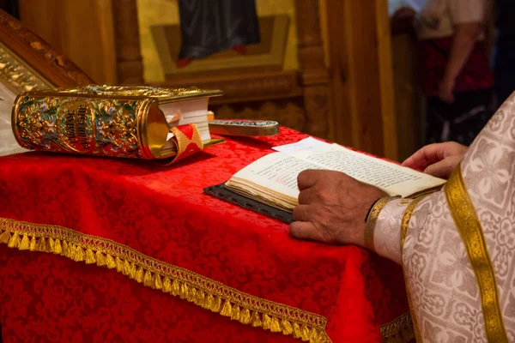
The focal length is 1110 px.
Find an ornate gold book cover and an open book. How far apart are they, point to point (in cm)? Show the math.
Ornate gold book cover: at (105, 122), depth ~ 167.5 cm
Open book: at (326, 157), depth ~ 174.0 cm
Gap across the image ~ 34.3 cm
Depth gap = 174.0 - 167.5 = 6.5 cm
Straight-line distance = sqrt(gap across the image**2 + depth gap**2) = sqrt(34.3**2 + 6.5**2) = 34.9 cm
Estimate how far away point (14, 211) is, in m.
1.744
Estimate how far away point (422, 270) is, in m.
1.381
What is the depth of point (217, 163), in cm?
176.2
